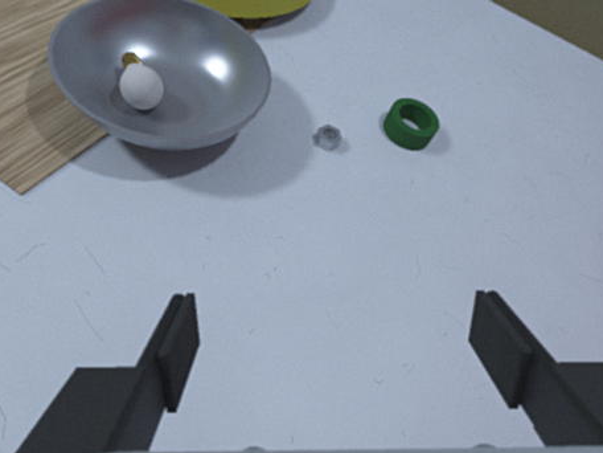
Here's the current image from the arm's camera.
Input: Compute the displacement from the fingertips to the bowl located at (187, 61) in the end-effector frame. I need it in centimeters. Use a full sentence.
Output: To touch the bowl located at (187, 61), the robot must shift its gripper 10.4 centimeters left, 6.6 centimeters up and 30.4 centimeters forward.
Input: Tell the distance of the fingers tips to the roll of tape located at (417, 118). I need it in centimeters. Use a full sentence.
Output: The roll of tape located at (417, 118) is located 34.9 centimeters from the end effector's fingertips.
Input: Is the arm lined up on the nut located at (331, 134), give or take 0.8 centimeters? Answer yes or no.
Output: no
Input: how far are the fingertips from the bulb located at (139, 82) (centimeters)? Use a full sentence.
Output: From the fingertips, the distance to the bulb located at (139, 82) comes to 27.2 centimeters.
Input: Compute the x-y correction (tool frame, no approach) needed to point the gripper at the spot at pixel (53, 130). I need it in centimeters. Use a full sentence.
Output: Aiming the tool tip at the spot at pixel (53, 130) without moving forward requires 18.6 centimeters left and 2.1 centimeters up.
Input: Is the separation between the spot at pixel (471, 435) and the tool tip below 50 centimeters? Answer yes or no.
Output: yes
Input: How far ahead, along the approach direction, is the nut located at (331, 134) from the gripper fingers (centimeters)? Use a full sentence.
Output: In the gripper's forward direction, the gap from the tips to the nut located at (331, 134) measures 29.0 centimeters.
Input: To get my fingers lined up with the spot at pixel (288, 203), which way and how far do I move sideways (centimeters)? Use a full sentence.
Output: The side-to-side move that centers the gripper on the spot at pixel (288, 203) is 1.8 centimeters left.
